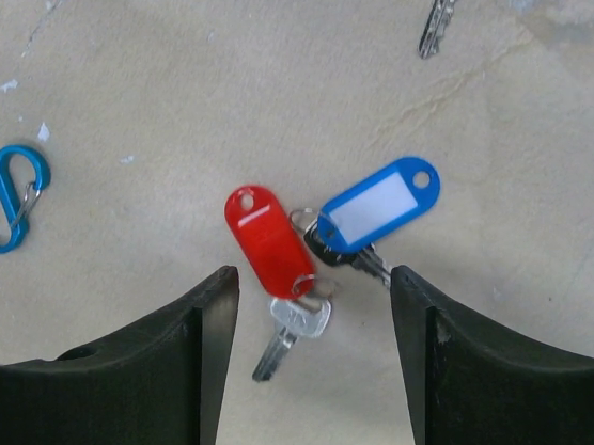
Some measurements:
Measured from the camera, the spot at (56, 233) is 18.6 cm away.
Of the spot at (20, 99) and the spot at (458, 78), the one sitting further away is the spot at (20, 99).
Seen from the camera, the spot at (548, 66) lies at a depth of 13.6 cm.
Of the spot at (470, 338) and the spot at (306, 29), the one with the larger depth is the spot at (306, 29).
